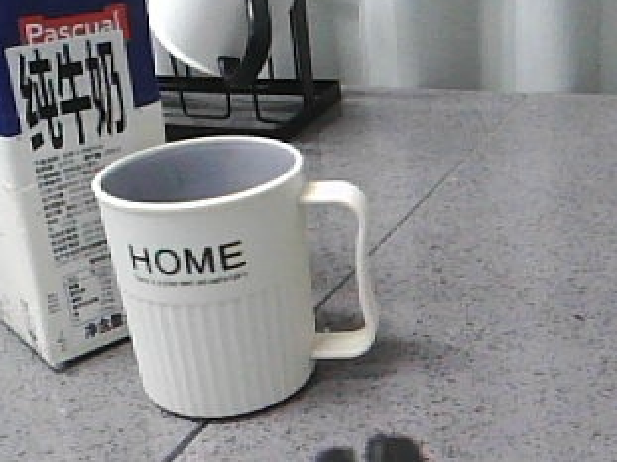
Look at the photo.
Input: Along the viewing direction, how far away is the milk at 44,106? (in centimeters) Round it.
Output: 41 centimeters
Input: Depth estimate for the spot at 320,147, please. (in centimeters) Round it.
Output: 70 centimeters
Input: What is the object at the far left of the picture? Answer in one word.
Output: Carton
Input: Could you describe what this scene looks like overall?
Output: A white mug with a ribbed lower half and the word HOME on it stands on a speckled grey surface, next to a blue and white Pascual carton. Behind them is a black rack with a white, black-handled item on it, and something pale hangs or stands in the background. Small dark tips poke in at the bottom edge of the picture.
